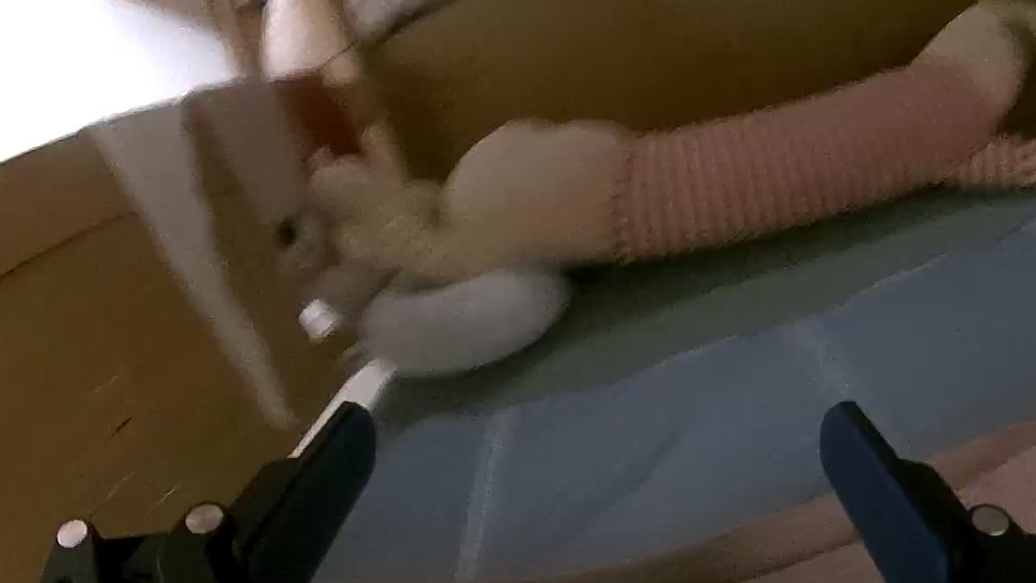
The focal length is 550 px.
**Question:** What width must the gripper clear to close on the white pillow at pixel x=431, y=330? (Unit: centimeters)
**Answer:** Roughly 10.3 centimeters.

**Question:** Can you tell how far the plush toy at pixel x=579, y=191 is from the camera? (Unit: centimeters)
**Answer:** That's 66.1 centimeters.

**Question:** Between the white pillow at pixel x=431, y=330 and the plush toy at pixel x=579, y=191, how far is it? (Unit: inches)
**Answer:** I'd say 9.6 inches.

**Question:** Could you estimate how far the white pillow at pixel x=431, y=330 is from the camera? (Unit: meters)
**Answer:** It's about 0.616 meters away.

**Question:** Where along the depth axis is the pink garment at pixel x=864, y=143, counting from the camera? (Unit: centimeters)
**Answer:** Roughly 59.5 centimeters.

